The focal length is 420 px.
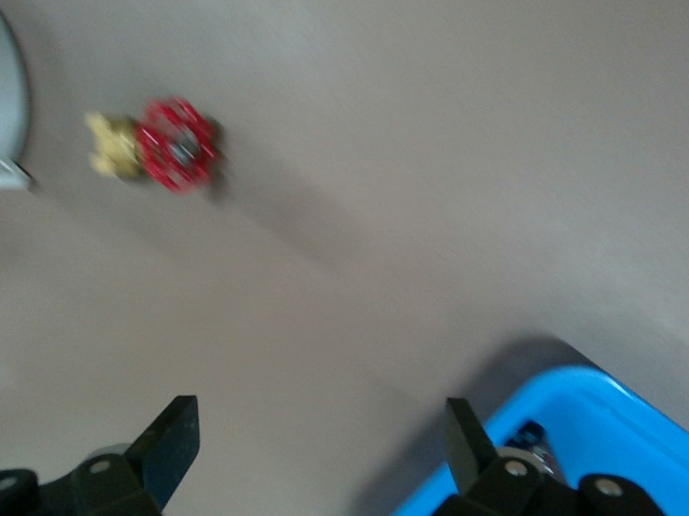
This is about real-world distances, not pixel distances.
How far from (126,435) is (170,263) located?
0.155m

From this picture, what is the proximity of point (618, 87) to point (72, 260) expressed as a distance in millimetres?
371

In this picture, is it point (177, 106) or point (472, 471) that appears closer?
point (472, 471)

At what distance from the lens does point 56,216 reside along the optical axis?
291 mm

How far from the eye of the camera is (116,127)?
251mm

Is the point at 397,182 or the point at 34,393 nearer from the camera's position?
the point at 397,182

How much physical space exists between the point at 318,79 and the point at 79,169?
0.173 metres

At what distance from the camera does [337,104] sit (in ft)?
0.830

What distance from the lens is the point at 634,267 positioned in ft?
0.854

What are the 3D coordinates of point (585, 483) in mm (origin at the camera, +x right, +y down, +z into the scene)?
(56, 52, 97)

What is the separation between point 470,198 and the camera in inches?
10.22

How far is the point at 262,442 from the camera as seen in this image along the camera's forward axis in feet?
1.059

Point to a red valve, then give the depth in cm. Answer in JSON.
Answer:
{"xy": [178, 145], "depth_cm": 23.4}

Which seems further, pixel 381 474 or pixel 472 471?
pixel 381 474

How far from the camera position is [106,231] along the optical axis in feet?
0.952

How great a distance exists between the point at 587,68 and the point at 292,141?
0.176 m

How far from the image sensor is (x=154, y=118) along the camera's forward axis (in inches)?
8.81

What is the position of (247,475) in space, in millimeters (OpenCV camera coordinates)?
(-81, 171, 333)
